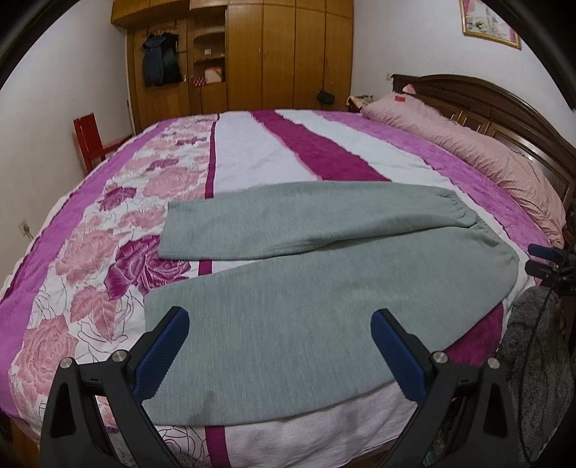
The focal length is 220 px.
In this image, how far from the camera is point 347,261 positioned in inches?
9.53

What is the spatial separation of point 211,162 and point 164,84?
293.4cm

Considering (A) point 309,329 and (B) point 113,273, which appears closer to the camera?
(A) point 309,329

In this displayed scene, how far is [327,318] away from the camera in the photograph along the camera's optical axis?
18.9 cm

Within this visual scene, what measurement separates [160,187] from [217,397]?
38.9cm

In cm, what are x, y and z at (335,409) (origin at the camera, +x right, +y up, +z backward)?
(4.3, -12.3, -12.9)

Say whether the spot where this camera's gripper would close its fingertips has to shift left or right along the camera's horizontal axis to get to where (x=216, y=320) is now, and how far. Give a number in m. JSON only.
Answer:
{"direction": "left", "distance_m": 0.055}

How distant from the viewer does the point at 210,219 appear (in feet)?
1.004

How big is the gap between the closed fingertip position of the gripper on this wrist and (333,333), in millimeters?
79

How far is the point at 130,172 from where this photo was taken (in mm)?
452

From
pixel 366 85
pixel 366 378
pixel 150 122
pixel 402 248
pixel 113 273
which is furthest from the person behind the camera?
pixel 150 122

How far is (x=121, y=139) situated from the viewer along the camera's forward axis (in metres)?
1.561

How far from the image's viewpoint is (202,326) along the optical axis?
0.179m

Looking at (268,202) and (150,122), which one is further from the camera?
(150,122)

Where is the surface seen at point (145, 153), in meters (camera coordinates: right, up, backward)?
(-0.424, 0.297, -0.569)

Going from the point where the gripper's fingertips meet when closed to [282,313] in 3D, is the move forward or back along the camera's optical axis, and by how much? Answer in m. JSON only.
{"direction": "forward", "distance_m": 0.063}

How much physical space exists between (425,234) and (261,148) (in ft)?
1.474

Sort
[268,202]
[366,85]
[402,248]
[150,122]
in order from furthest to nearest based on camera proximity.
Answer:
1. [150,122]
2. [366,85]
3. [268,202]
4. [402,248]

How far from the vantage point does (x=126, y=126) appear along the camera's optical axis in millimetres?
2187

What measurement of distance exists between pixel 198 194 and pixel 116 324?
9.99 inches

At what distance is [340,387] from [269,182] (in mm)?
346

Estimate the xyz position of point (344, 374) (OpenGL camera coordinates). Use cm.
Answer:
(5.3, -10.2, -14.8)

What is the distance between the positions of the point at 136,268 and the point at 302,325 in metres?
0.201

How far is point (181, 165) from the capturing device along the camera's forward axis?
0.455 m

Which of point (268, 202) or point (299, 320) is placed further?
point (268, 202)

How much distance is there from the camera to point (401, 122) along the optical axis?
3.552ft

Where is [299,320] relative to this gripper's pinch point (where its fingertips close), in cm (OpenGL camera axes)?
(1.9, -3.1, -5.7)
